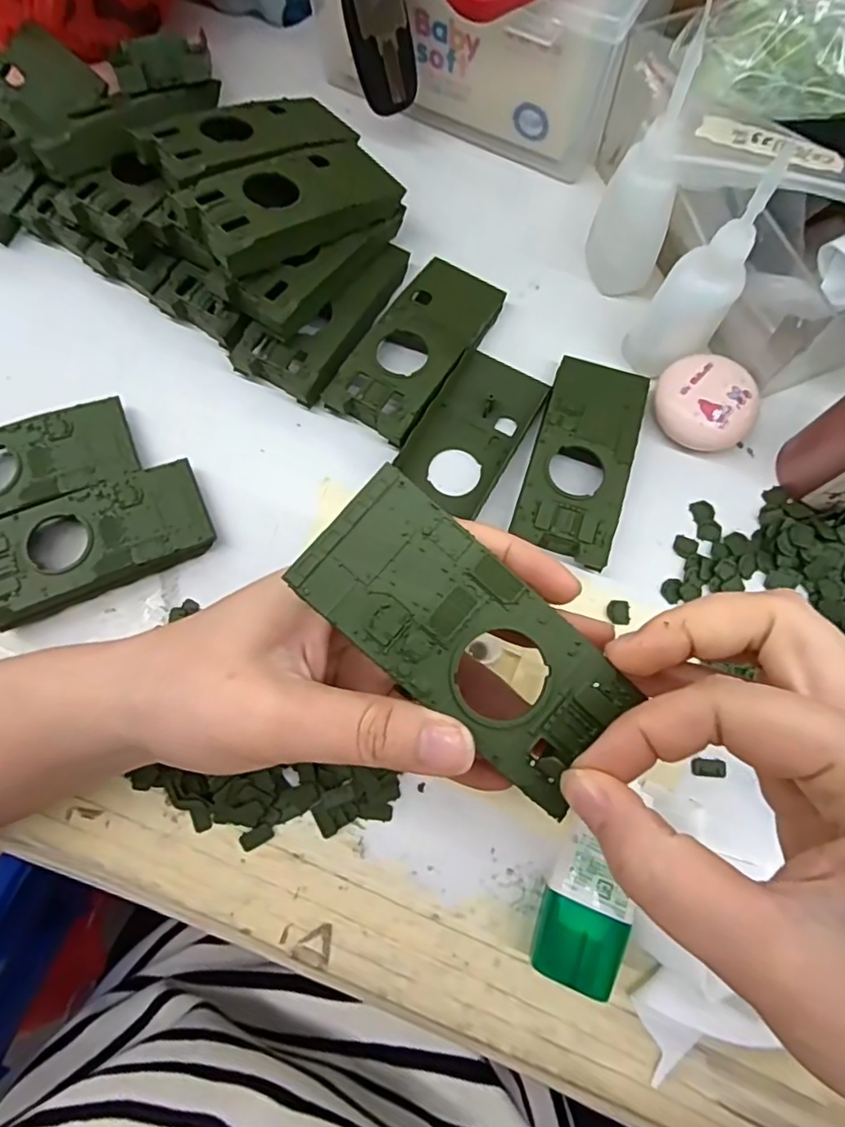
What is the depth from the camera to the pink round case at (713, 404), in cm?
29.7
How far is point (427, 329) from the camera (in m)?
0.297
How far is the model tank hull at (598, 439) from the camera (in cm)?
29.1
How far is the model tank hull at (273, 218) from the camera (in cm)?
29.3
